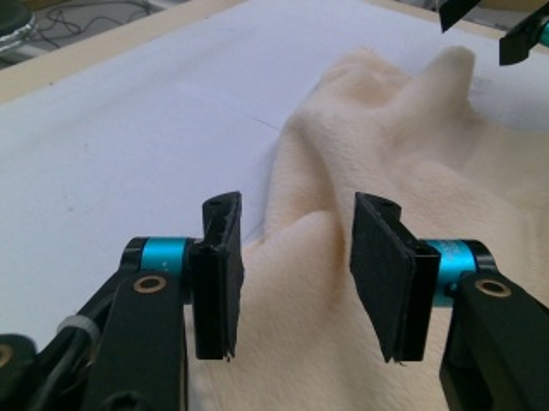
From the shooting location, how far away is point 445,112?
0.281 m

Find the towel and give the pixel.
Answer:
(500, 192)

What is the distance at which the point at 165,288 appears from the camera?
0.219ft

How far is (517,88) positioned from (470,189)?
0.713 feet

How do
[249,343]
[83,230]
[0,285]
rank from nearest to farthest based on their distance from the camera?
1. [249,343]
2. [0,285]
3. [83,230]

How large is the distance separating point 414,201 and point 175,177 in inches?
5.86

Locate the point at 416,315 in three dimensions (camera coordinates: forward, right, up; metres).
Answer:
(0.077, 0.029, -0.023)

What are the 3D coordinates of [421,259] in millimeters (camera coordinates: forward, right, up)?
(74, 29, -11)

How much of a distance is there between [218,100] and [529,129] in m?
0.265

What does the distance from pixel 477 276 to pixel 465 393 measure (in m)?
0.022

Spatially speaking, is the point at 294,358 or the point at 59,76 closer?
the point at 294,358

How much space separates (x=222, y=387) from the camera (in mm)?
140

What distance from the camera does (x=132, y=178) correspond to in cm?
24.0

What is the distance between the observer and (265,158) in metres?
0.265

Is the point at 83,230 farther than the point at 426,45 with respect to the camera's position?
No

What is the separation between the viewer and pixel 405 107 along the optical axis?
262 mm

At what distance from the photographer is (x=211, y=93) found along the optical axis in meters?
0.319

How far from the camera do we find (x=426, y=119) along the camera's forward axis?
10.56 inches
